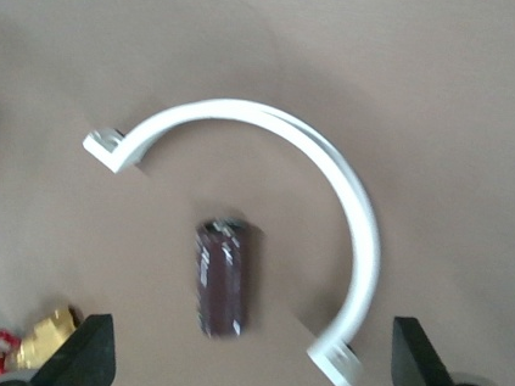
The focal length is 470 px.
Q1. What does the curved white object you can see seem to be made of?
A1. It looks like it is made of plastic.

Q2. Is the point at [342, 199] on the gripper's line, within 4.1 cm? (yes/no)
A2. no

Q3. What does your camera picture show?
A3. I see a curved white piece and a dark cylindrical object on a plain brownish surface, with a gold and red item partly in view at the lower left.

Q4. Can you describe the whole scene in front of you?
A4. A white arc-shaped piece with a squared-off tab at each end lies on a plain brownish-grey surface, curving around a dark, shiny cylinder. At the lower left, something gold and red is partly visible behind one of my dark gripper fingers. My other finger shows at the lower right.

